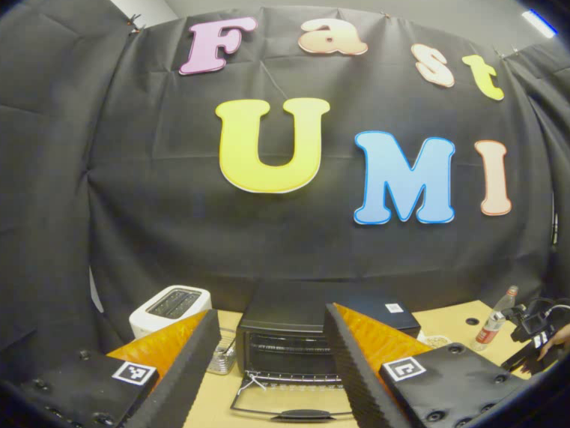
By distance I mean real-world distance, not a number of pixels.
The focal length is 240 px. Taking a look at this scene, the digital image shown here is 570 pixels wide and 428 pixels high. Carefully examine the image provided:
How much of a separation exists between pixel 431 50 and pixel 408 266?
96.5cm

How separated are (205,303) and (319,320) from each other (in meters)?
0.29

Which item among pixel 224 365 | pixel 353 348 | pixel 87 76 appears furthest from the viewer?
pixel 87 76

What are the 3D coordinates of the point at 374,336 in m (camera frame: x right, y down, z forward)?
(0.047, 0.072, 0.103)

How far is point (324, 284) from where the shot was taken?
23.20 inches

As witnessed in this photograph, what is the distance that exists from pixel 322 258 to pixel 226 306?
39.2cm

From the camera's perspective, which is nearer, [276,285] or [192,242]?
[276,285]

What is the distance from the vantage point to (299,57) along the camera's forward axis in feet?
2.17

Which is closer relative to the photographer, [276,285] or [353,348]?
[353,348]

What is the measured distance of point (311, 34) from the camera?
645mm

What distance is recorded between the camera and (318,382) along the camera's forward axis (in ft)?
1.30

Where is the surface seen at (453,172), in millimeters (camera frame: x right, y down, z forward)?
(579, -152, 658)

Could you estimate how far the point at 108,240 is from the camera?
70.2cm

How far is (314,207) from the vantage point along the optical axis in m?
0.70

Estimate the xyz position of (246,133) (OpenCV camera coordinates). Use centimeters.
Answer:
(-11.4, -28.1, 68.6)

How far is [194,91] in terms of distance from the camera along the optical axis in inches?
27.06

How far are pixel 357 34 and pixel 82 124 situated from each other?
1.09 metres

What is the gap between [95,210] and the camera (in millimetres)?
674

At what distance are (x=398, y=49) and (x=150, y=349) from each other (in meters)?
1.07

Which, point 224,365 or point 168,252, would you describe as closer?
point 224,365

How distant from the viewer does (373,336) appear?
10.3 centimetres

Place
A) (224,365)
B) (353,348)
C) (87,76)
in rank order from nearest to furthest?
1. (353,348)
2. (224,365)
3. (87,76)

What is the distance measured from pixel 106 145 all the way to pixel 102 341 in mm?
917
